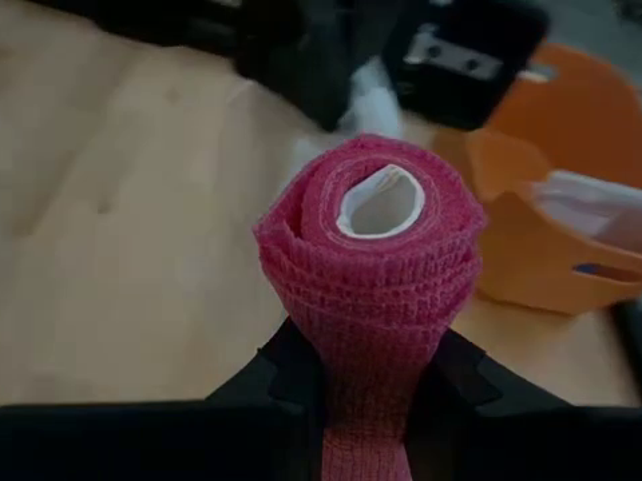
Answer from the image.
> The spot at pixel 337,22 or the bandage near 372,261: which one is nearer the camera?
bandage near 372,261
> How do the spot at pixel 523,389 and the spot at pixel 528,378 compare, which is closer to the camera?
spot at pixel 523,389
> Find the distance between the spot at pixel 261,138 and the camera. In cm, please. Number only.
43.2
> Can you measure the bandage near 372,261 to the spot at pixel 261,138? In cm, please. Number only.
38.4
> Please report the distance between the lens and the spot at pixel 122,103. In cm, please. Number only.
40.9
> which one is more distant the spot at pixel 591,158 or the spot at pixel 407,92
spot at pixel 591,158
